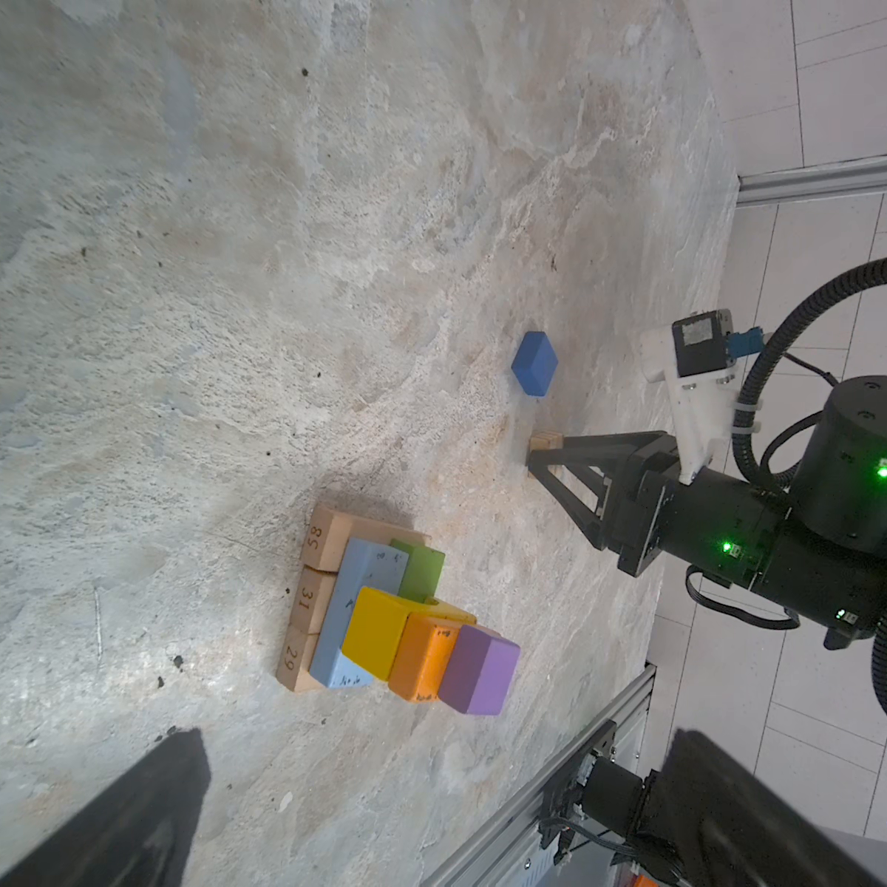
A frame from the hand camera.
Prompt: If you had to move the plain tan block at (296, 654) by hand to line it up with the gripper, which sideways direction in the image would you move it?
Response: right

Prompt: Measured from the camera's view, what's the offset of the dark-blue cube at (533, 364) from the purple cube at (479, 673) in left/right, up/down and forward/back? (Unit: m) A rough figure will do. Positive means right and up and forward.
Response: (0.05, 0.14, 0.14)

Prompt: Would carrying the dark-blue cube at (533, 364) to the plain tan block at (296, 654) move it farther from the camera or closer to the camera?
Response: closer

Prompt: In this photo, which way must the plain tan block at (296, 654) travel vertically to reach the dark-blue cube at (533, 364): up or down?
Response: up

